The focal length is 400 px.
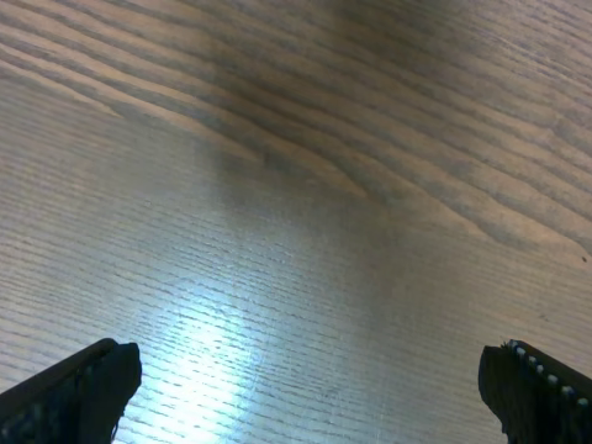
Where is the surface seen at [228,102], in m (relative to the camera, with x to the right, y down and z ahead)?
(-0.035, -0.062, 0.211)

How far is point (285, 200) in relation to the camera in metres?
0.216

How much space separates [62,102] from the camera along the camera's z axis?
0.207m

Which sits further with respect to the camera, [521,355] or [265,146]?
[265,146]

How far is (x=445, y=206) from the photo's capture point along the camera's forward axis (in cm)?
22.0

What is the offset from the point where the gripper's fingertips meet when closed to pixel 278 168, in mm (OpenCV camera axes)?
(-13, -62, 119)

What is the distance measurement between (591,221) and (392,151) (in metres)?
0.126

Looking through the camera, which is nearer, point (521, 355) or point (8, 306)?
point (521, 355)

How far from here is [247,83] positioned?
21.1cm

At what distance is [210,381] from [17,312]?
0.106 metres

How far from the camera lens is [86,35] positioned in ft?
0.674

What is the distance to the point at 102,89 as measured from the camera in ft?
0.681

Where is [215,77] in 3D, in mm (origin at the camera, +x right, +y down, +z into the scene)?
(-42, -75, 210)

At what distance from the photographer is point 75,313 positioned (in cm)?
21.4

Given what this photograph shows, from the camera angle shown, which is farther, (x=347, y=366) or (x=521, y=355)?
(x=347, y=366)

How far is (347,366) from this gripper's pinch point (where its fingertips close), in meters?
0.139

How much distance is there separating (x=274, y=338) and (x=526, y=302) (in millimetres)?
147

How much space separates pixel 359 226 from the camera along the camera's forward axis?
0.717 feet

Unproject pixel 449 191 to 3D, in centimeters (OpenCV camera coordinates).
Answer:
(8.6, -1.7, 22.0)

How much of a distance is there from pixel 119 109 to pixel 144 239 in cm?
6.8

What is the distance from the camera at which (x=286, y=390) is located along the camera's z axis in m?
0.222

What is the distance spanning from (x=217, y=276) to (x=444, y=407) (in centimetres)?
15.1

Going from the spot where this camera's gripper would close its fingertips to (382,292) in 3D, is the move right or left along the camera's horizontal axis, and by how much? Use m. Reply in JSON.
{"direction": "right", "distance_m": 0.045}

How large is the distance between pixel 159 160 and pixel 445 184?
0.508ft

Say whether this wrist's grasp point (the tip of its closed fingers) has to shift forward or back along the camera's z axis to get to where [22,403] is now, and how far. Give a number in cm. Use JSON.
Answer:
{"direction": "back", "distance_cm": 2.7}
